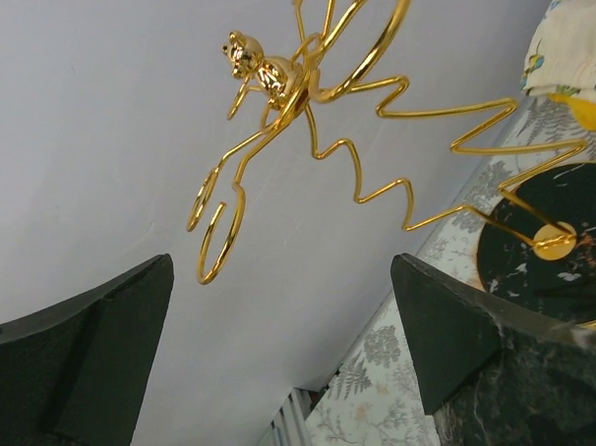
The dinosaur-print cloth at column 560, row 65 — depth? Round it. About 14 in.
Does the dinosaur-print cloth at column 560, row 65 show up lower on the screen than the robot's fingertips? No.
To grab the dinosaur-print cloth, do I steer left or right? Right.
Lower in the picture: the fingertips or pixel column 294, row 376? Pixel column 294, row 376.
